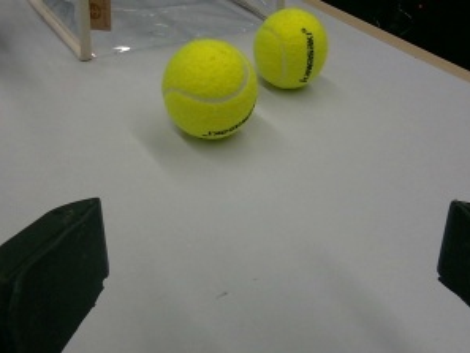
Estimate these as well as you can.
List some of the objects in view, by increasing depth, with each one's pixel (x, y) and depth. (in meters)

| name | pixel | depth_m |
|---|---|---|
| yellow tennis ball | [209, 87] | 0.210 |
| yellow tennis ball | [290, 48] | 0.278 |

